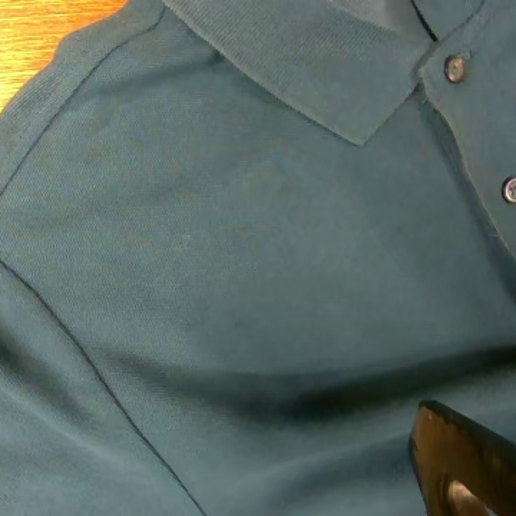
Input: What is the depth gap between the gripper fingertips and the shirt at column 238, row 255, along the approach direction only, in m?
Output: 0.107 metres.
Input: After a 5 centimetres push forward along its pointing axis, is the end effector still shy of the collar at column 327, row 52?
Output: Yes.
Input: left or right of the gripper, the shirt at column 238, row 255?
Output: Right.
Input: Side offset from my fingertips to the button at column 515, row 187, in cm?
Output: 12.9 centimetres to the right.
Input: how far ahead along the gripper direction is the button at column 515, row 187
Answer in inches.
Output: 4.1 inches.
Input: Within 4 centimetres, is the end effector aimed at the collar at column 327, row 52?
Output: No.
